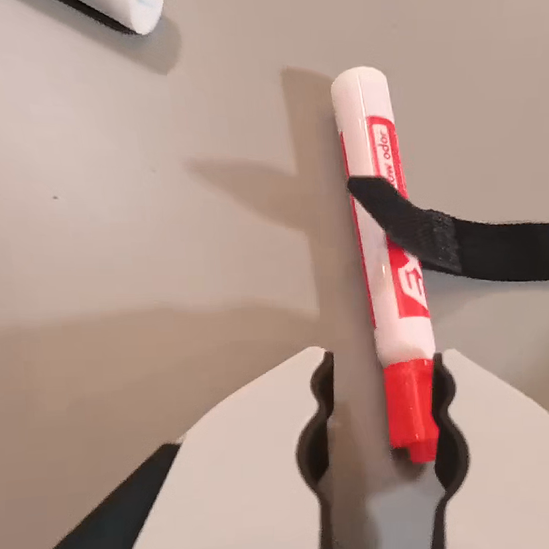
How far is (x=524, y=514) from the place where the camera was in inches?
2.75

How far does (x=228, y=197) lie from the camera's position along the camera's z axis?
17.9 centimetres

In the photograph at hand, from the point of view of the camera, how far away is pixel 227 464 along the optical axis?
89 millimetres

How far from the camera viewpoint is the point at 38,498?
0.14 m

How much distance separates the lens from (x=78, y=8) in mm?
203

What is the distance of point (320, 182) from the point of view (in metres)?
0.18

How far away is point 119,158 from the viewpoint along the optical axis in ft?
0.60

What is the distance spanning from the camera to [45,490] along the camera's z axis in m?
0.14
